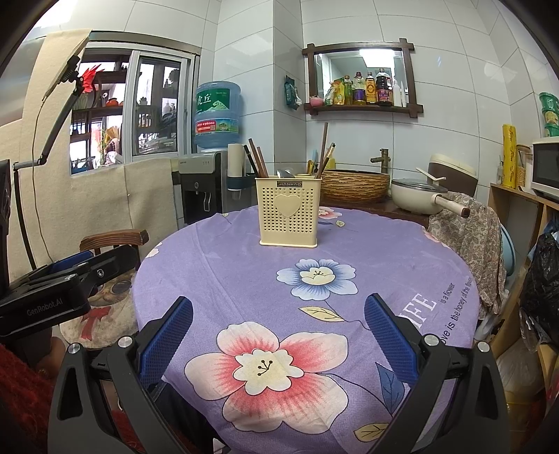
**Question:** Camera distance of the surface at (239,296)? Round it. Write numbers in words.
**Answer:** thirty-one centimetres

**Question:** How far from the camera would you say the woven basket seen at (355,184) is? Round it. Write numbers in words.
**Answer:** ninety-one centimetres

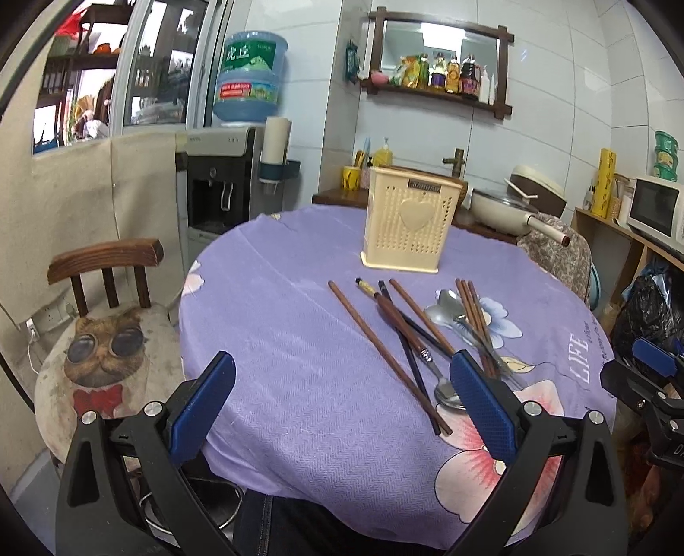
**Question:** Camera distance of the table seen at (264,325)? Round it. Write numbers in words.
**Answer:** twenty-seven centimetres

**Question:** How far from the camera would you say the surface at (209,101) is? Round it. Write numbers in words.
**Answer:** eighty-seven centimetres

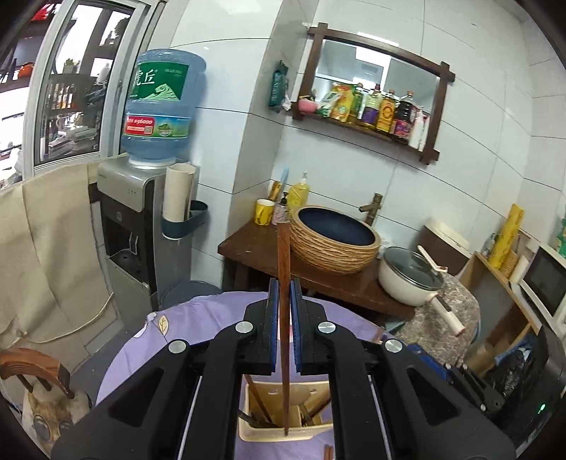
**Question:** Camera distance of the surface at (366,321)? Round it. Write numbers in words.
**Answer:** fifty-nine centimetres

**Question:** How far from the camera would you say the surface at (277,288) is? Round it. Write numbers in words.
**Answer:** eleven centimetres

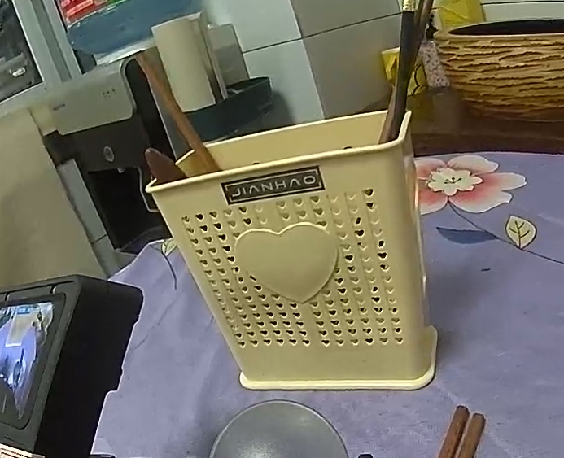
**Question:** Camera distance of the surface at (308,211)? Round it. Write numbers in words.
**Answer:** twenty-five centimetres

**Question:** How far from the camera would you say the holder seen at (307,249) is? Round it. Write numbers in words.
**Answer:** twenty-six centimetres

